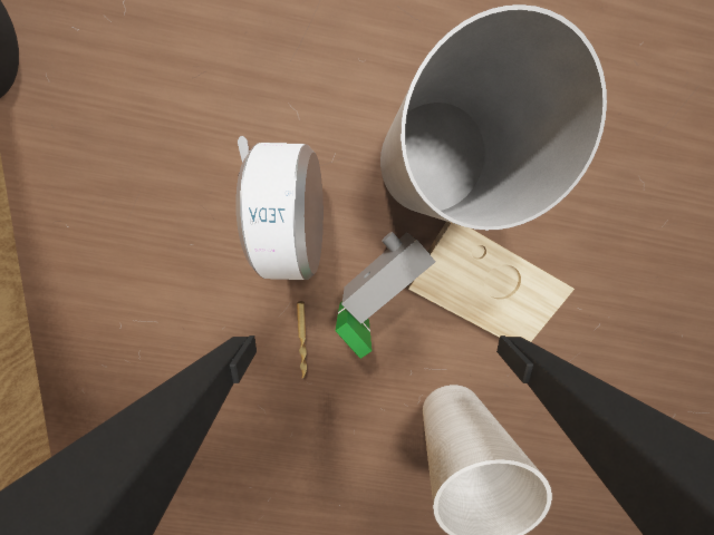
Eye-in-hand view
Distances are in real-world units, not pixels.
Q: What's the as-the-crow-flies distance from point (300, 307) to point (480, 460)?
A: About 170 millimeters
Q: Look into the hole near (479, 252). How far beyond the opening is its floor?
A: About 4 millimeters
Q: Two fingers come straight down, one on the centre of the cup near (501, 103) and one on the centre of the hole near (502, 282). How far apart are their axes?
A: About 114 millimeters
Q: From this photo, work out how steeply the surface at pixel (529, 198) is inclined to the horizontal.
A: About 90°
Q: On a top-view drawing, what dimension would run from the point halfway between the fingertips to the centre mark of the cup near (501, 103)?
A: About 97 millimeters
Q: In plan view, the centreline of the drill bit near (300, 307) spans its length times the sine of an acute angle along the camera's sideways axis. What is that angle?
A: About 0°
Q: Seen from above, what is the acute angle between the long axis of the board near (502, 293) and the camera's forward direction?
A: About 62°
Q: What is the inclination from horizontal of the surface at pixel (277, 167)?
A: About 38°
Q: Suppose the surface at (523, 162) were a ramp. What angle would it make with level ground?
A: About 90°
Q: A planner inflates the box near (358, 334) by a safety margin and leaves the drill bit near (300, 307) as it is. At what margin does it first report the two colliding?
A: About 31 millimeters
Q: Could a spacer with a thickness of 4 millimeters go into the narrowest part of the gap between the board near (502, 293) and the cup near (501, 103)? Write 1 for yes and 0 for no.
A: 1
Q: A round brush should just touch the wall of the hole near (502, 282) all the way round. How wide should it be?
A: About 30 millimeters
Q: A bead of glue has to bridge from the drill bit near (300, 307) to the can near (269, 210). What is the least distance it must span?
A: About 44 millimeters
